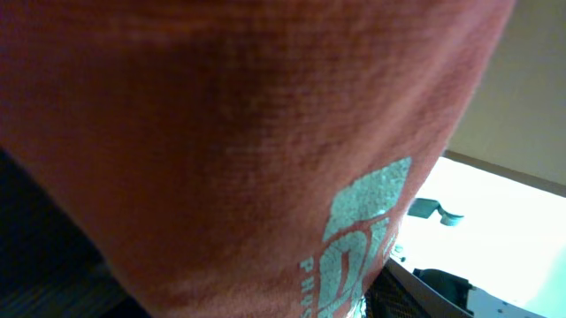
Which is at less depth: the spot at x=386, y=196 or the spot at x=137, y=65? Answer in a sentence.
Of the two, the spot at x=386, y=196 and the spot at x=137, y=65, the one nearest the camera is the spot at x=137, y=65.
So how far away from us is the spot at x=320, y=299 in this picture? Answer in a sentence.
The distance between the lens and the spot at x=320, y=299 is 3.2 inches.
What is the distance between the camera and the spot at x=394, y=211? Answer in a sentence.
Seen from the camera, the spot at x=394, y=211 lies at a depth of 2.9 inches.
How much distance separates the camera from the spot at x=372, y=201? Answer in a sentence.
The spot at x=372, y=201 has a depth from the camera of 2.6 inches.
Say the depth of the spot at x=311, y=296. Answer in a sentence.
Along the camera's viewing axis, the spot at x=311, y=296 is 3.1 inches out.
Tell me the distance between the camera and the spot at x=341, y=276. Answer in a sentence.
The spot at x=341, y=276 appears at a camera distance of 3.1 inches.
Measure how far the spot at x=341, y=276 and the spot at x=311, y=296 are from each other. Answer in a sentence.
A string stretched from the spot at x=341, y=276 to the spot at x=311, y=296 would measure 0.4 inches.
